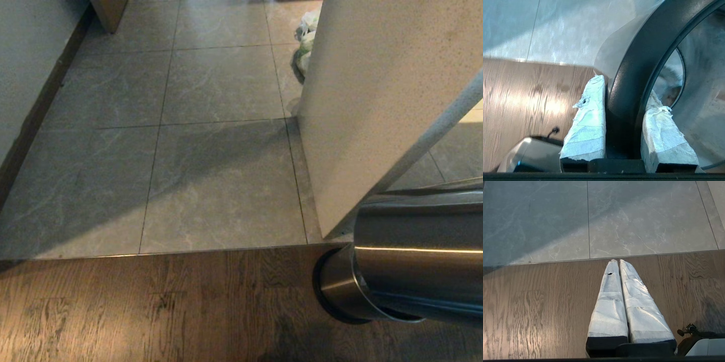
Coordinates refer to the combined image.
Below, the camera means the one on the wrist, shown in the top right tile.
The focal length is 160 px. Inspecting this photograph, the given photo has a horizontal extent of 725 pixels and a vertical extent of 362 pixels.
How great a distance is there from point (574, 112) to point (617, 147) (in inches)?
30.38

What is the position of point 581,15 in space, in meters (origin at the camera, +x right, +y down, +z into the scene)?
(-0.129, -0.425, 0.920)

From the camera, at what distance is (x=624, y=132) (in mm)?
109

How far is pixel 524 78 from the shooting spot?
96.3cm

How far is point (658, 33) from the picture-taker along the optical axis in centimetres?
9.7

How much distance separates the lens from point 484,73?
1041 millimetres

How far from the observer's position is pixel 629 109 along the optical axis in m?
0.105

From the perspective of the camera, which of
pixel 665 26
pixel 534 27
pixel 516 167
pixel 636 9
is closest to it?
pixel 665 26

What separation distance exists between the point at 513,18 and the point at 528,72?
1.274 ft

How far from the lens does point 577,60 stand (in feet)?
2.923

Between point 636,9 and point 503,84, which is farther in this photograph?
point 503,84

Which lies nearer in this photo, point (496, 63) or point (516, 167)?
point (516, 167)

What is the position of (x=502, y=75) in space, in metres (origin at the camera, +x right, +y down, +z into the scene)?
(-0.627, -0.089, 1.004)

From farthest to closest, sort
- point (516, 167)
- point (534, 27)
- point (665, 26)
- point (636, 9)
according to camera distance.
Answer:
point (534, 27) → point (636, 9) → point (516, 167) → point (665, 26)

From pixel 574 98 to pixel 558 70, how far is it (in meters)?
0.190

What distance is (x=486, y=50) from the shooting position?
106.2 cm

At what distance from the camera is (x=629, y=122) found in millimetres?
107

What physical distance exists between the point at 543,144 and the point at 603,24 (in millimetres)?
659

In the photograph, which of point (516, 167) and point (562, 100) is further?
point (562, 100)

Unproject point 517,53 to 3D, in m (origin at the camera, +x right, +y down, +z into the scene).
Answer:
(-0.533, -0.224, 0.998)

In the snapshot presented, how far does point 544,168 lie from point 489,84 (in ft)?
2.403

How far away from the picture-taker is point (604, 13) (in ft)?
2.905

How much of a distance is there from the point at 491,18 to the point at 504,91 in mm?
520
